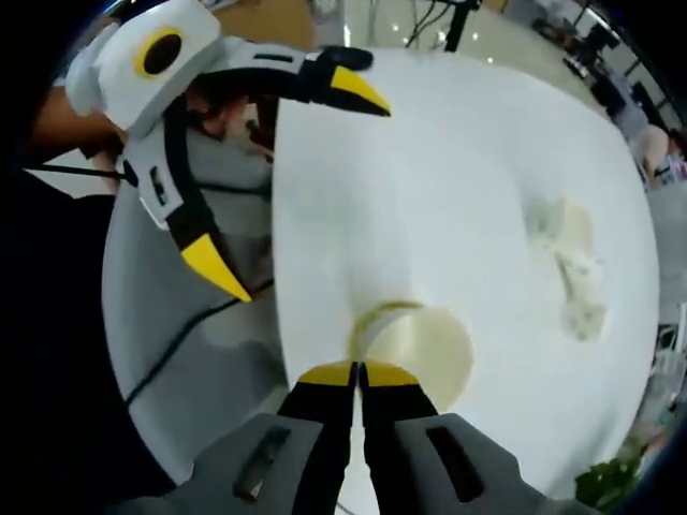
the surface at (x=192, y=379) further from lens than the surface at (x=294, y=103)
Answer yes or no. Answer: No.
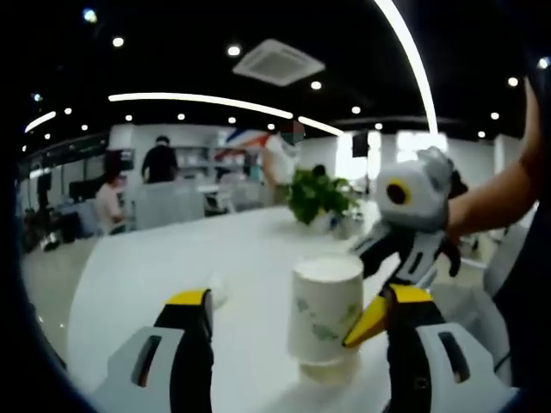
the surface at (x=310, y=142) further from lens than the surface at (x=404, y=178)
Answer yes or no. Answer: Yes.
